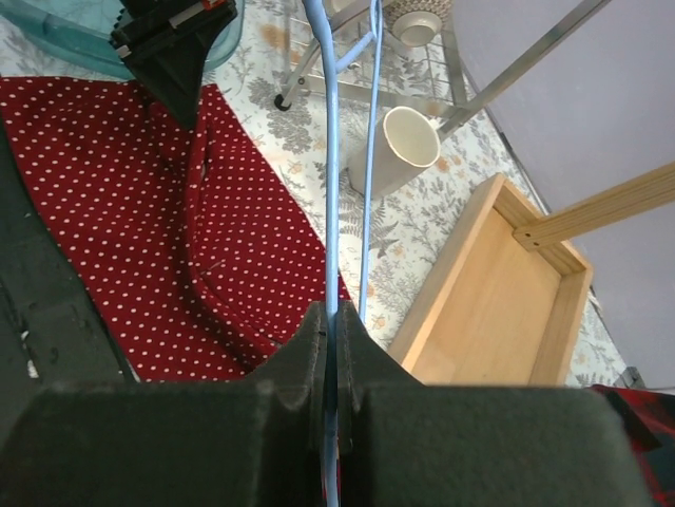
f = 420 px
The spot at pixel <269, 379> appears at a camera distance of 80 mm.
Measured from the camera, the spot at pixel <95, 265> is 394 mm away.
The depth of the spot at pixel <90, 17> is 476 mm.
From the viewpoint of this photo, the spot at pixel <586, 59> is 665 mm away.
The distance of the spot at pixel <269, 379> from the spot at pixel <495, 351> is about 580 mm.
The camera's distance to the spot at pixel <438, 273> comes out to 564 mm.
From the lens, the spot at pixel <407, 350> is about 476 mm away.
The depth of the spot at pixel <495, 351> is 596 mm.
